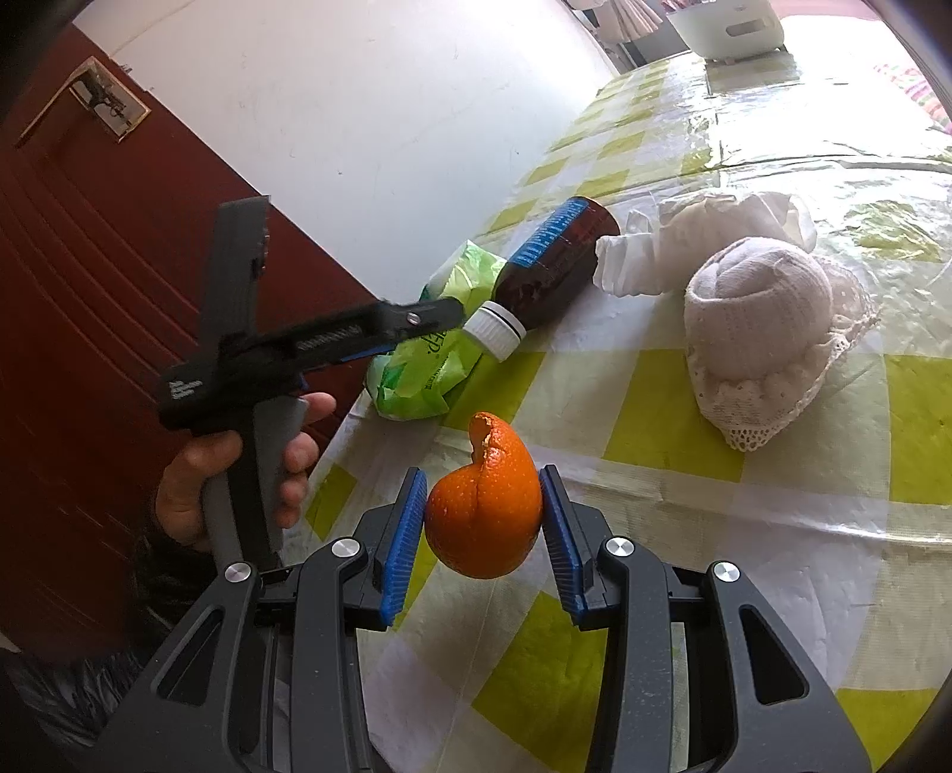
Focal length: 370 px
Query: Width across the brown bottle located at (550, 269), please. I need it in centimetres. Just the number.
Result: 4.2
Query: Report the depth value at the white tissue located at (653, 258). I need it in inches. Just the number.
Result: 5.5
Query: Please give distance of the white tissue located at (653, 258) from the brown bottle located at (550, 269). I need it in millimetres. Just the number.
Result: 60
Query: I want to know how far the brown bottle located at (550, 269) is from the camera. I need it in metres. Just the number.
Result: 0.186
